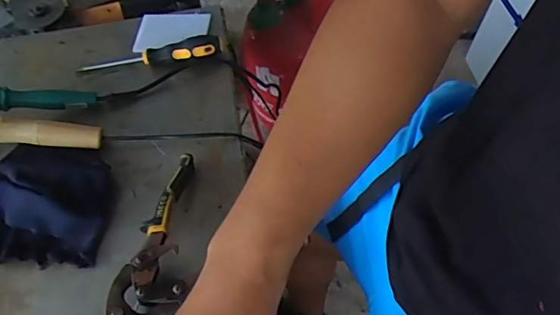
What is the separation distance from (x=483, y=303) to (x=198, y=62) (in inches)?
18.31

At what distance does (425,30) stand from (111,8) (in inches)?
30.35

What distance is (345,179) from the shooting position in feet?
1.077

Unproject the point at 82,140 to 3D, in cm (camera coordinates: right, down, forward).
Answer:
(-23.5, -2.0, 58.5)

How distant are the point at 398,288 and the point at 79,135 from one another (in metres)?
0.397

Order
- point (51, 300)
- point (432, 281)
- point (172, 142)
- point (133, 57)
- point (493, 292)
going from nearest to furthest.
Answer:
point (493, 292)
point (432, 281)
point (51, 300)
point (172, 142)
point (133, 57)

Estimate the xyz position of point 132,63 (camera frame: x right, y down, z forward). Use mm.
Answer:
(-203, -129, 676)

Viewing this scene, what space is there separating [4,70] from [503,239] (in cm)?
66.5

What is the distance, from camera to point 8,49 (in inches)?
27.94

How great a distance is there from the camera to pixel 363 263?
20.88 inches

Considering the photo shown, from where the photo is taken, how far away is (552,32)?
274mm

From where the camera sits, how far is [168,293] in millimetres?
458

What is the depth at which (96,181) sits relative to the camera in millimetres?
539

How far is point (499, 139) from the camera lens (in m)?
0.315

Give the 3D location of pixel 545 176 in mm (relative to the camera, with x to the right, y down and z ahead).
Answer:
(157, 11, 291)

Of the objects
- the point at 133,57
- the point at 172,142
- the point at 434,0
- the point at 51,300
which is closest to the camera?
the point at 434,0

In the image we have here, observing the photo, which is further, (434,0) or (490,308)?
(490,308)

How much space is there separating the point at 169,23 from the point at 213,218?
346 millimetres

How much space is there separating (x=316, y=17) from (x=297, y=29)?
2.16 inches

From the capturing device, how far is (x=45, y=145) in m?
0.581

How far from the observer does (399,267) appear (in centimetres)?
45.1

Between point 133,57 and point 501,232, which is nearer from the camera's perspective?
point 501,232

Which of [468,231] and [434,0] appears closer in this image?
[434,0]
